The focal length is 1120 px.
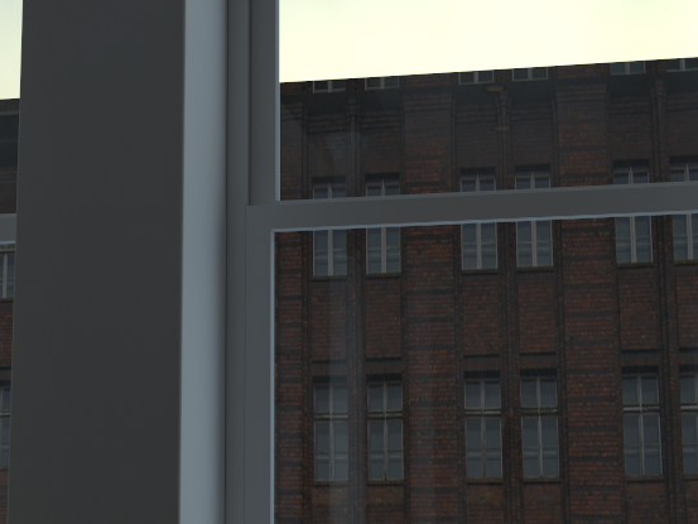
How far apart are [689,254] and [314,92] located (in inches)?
41.2

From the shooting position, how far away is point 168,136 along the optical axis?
2.62 meters

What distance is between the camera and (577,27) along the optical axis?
287 cm

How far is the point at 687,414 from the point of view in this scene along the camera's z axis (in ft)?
8.52

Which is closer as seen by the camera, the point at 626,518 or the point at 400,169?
the point at 626,518

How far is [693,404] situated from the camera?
8.53 ft

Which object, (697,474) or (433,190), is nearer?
(697,474)

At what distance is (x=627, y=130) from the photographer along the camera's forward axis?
110 inches

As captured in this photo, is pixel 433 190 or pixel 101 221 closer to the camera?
pixel 101 221

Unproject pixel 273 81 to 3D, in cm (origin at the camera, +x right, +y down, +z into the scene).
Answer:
(-20, -47, 299)

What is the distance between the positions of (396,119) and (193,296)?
0.72 meters

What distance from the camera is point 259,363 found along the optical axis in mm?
2812

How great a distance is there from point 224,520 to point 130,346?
526 mm

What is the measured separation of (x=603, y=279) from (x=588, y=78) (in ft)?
1.72

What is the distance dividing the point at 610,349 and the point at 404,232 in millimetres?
586

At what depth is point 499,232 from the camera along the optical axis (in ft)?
9.09

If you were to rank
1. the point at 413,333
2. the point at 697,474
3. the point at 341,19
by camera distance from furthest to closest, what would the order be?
the point at 341,19 → the point at 413,333 → the point at 697,474

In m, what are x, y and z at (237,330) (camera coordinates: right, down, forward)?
(-0.28, 0.17, 2.84)

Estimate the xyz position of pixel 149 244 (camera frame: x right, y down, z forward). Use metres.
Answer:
(-0.45, -0.04, 2.57)

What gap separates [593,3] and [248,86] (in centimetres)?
92

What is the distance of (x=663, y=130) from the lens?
9.12 feet

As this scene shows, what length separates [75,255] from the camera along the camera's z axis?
2603 mm

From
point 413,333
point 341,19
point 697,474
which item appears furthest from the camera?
point 341,19
